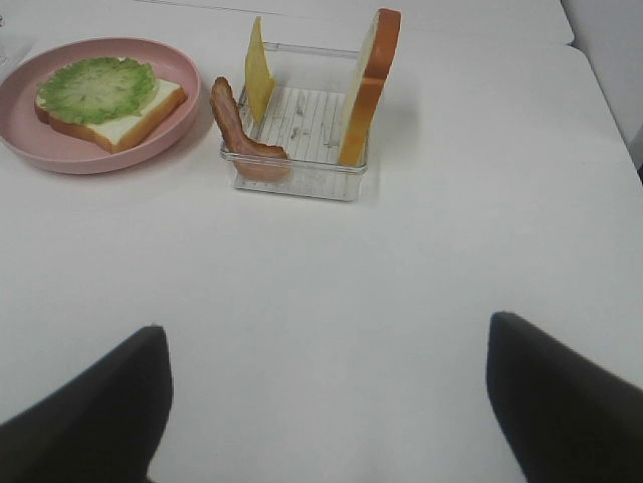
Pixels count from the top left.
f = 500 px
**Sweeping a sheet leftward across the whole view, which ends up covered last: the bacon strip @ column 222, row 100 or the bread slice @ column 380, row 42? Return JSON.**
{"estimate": "the bacon strip"}

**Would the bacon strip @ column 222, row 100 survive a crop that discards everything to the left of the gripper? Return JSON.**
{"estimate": "no"}

